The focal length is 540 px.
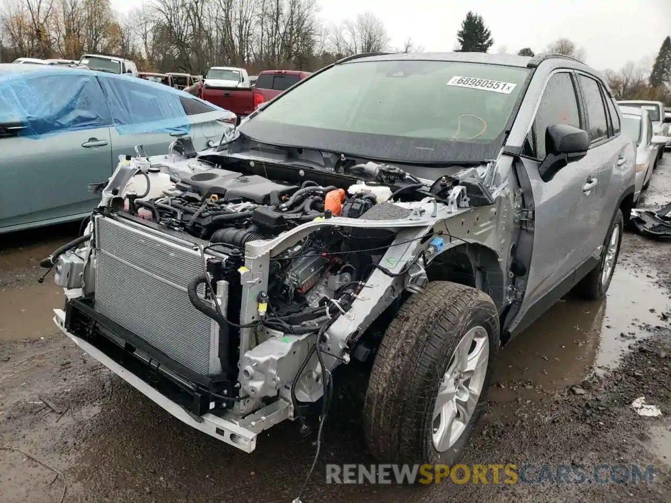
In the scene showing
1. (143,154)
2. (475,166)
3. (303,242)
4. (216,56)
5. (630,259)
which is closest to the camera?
(303,242)

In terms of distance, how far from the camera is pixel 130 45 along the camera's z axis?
165 feet

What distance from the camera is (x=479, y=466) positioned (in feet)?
8.86

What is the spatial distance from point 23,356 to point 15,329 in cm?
43

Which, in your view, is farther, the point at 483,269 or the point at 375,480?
the point at 483,269

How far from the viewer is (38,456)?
2576 millimetres

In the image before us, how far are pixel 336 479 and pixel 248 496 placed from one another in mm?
413

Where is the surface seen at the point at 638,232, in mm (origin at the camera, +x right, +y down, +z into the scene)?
(4167, -263, 7477)

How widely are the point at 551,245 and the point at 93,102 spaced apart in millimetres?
4640

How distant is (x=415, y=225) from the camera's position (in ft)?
7.26

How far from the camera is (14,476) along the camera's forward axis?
2.44 metres

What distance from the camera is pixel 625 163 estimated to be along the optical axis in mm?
4461

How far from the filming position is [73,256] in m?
2.91

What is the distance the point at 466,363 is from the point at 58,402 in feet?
7.26

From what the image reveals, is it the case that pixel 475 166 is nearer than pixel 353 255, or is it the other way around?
pixel 353 255

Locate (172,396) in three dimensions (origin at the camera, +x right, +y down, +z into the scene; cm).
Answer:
(-66, 59, 221)

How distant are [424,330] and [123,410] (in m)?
1.77

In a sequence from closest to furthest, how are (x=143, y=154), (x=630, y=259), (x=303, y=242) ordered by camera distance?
(x=303, y=242) → (x=143, y=154) → (x=630, y=259)

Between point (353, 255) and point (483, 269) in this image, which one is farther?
point (483, 269)

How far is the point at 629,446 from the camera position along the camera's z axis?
9.59ft

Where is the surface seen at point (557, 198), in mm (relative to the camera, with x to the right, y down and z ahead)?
(1307, -313, 3197)

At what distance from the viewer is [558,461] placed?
277 cm

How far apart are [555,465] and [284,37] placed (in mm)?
53790
